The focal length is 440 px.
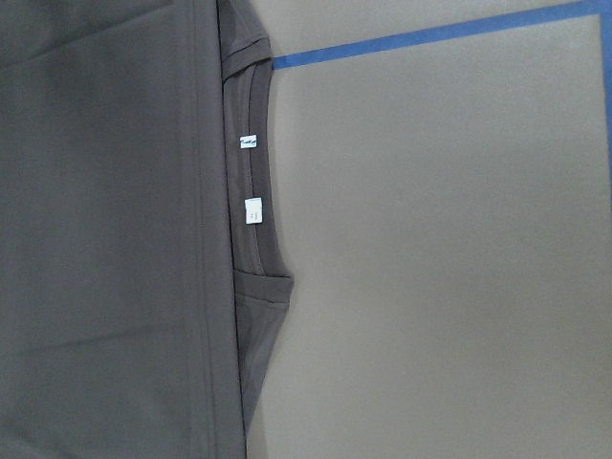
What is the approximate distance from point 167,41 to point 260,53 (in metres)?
0.089

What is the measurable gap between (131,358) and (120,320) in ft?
0.104

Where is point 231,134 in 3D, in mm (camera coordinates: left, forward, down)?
(58, 342, -73)

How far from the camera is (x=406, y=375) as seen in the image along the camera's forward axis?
0.289 metres

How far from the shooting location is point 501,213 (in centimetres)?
27.7

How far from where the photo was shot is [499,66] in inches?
11.16

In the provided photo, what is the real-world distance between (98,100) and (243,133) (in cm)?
14.9

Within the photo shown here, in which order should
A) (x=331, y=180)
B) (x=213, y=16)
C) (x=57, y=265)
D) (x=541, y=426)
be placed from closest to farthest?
(x=541, y=426), (x=331, y=180), (x=213, y=16), (x=57, y=265)

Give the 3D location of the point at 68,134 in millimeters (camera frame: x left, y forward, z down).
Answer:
(216, 400, -85)

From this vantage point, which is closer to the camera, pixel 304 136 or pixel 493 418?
pixel 493 418

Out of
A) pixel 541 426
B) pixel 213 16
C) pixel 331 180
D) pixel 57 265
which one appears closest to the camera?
pixel 541 426

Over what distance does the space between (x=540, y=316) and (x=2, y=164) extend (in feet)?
1.563

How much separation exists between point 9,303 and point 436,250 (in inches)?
15.15

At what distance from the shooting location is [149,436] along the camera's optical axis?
34.7cm

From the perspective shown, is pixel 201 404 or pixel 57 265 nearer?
pixel 201 404

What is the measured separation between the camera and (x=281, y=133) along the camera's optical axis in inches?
13.05

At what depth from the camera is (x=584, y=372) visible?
25.6 centimetres

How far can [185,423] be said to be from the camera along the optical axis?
33.8 centimetres

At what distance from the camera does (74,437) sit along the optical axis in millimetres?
371

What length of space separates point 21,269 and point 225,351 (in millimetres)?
223

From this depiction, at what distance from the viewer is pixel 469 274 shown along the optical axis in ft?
0.921

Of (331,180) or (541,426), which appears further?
(331,180)

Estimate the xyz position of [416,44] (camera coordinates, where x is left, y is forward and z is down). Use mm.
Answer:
(-75, 302, -126)
